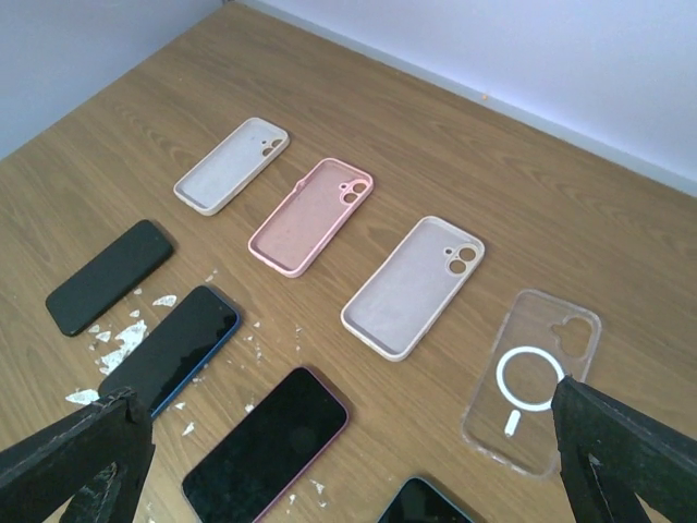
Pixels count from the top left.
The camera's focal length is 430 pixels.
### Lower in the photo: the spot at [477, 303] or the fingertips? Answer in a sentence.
In the photo, the fingertips appear lower than the spot at [477, 303].

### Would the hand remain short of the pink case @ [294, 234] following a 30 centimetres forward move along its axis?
Yes

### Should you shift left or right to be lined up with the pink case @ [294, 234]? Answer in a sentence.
With the gripper as reference, the pink case @ [294, 234] sits to the left.

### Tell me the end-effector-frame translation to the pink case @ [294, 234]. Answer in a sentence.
In the end effector's frame, the offset from the fingertips to the pink case @ [294, 234] is 6.2 centimetres to the left, 10.9 centimetres down and 36.7 centimetres forward.

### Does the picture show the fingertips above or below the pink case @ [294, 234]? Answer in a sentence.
In the picture, the fingertips are below the pink case @ [294, 234].

